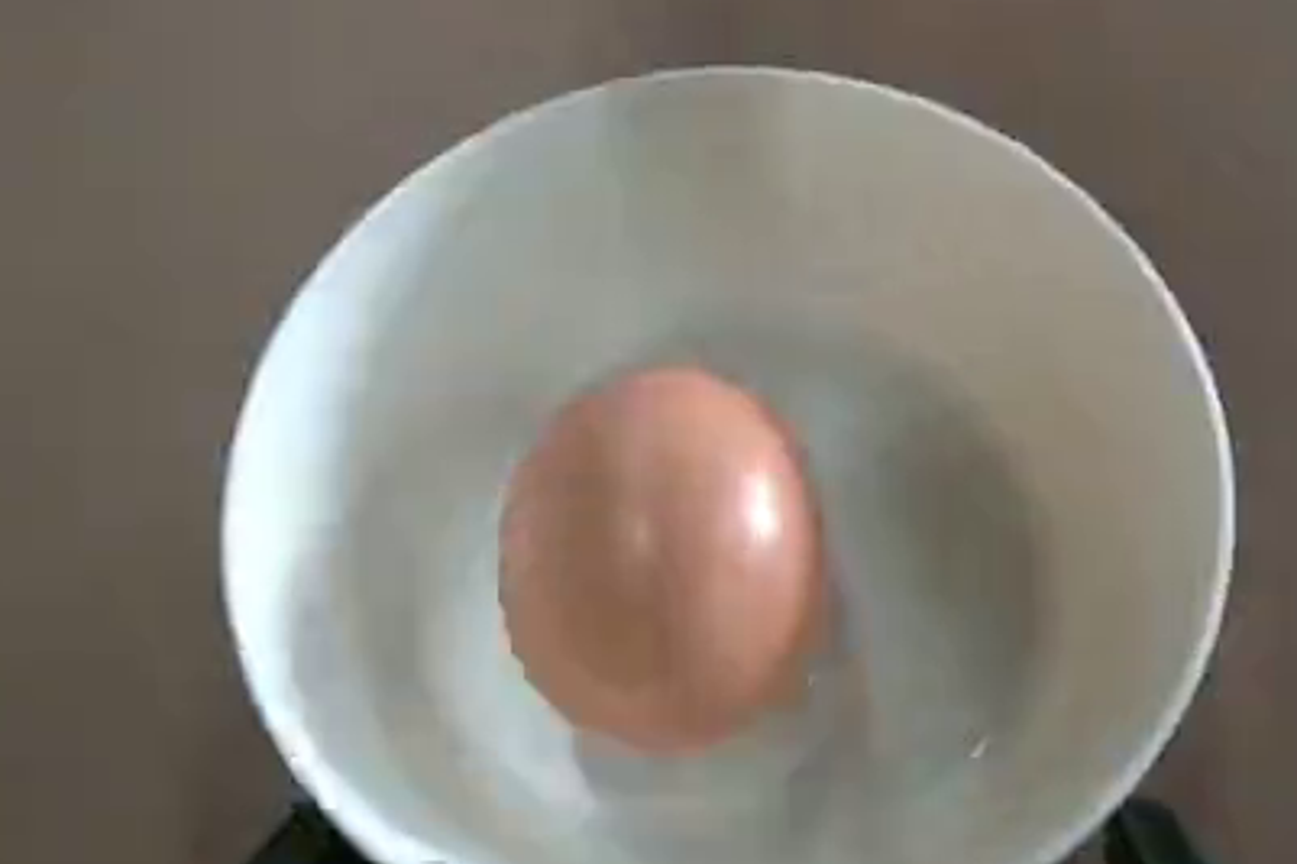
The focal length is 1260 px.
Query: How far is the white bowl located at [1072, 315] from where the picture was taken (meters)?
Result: Estimated at 0.170 m.
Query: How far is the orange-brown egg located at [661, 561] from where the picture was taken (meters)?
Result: Estimated at 0.149 m.
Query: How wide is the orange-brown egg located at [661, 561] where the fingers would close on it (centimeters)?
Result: 4.2 cm wide.
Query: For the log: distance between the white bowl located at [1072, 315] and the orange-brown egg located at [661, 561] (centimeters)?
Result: I'd say 6.5 cm.
